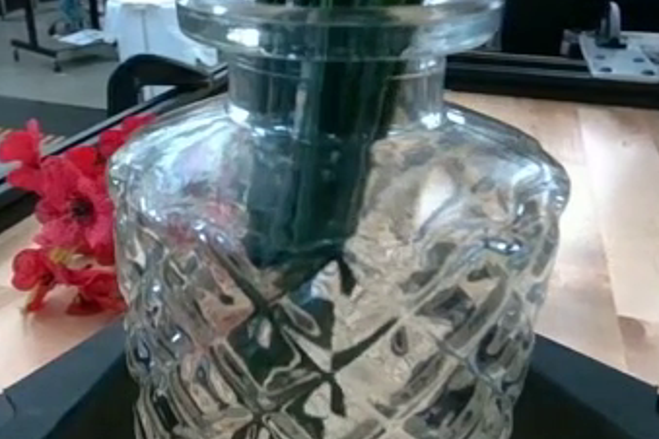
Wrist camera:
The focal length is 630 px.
Report fingertip-to-vase range. Use cm.
5.2 cm.

